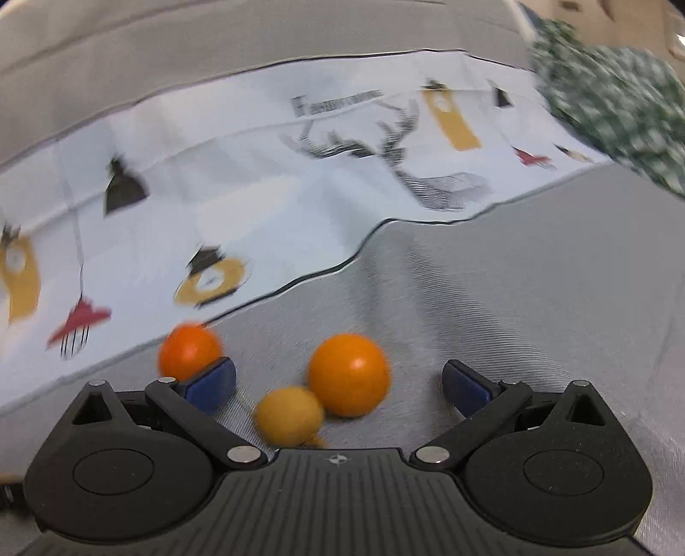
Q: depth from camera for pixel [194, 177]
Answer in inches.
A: Roughly 12.4 inches.
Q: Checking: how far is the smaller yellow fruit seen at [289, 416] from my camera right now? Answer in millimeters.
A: That's 127 millimeters.
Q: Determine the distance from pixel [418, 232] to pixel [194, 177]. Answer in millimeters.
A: I get 248 millimeters.
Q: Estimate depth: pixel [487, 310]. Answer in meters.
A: Estimated at 0.163 meters.
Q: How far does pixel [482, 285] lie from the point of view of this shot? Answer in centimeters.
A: 18.1 centimeters from the camera.
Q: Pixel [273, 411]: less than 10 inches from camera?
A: yes
